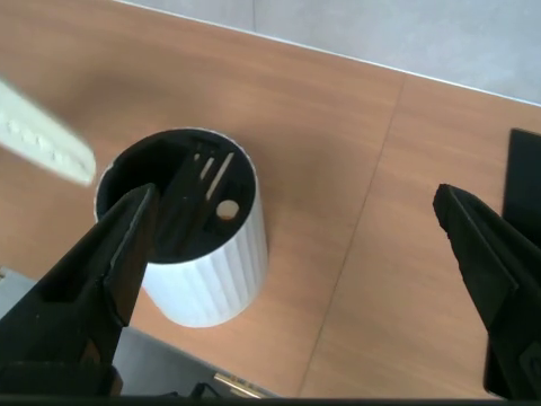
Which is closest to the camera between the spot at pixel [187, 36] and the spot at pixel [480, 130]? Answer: the spot at pixel [480, 130]
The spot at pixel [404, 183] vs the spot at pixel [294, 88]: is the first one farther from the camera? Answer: no
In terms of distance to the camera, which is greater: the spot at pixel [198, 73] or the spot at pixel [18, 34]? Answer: the spot at pixel [18, 34]
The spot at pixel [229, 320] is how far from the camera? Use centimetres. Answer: 46 centimetres
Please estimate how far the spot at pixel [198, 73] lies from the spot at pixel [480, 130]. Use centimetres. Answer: 53 centimetres
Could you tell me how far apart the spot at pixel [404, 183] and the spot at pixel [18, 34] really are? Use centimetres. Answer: 92 centimetres
